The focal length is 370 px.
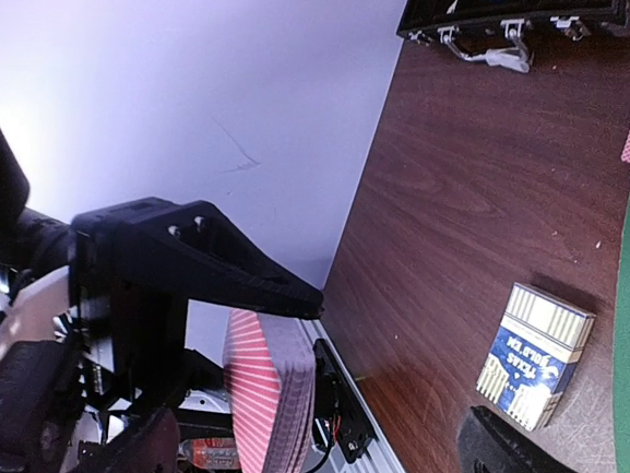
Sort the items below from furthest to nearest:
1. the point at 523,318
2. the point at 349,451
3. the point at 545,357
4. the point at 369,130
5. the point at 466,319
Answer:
the point at 369,130 > the point at 349,451 > the point at 466,319 > the point at 523,318 > the point at 545,357

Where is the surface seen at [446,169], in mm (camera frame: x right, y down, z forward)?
(137, -69, 367)

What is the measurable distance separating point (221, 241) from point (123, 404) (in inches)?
3.98

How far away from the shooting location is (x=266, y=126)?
0.525m

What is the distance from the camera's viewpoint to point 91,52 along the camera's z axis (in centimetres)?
40.9

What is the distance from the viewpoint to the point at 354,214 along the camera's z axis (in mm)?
542

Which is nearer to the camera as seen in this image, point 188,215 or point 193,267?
point 193,267

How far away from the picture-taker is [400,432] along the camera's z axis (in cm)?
35.8

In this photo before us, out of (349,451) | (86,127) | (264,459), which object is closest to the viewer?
(264,459)

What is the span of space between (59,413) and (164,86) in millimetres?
475

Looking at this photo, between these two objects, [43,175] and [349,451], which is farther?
[43,175]

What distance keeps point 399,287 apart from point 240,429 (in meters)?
0.302

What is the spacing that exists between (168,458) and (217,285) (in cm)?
6.2

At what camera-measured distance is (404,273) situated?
0.409 m

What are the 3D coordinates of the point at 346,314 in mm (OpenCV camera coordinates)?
(45, 109, 513)

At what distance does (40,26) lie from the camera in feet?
1.199

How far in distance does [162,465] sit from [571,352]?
0.769 feet

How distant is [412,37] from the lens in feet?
1.254

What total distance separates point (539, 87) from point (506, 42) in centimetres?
7.3

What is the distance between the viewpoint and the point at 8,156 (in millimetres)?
132

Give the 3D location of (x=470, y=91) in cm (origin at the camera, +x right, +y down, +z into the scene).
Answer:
(16.1, -15.1, 34.3)

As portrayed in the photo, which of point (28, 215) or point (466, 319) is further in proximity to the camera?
point (466, 319)

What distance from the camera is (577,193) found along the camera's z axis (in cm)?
22.3
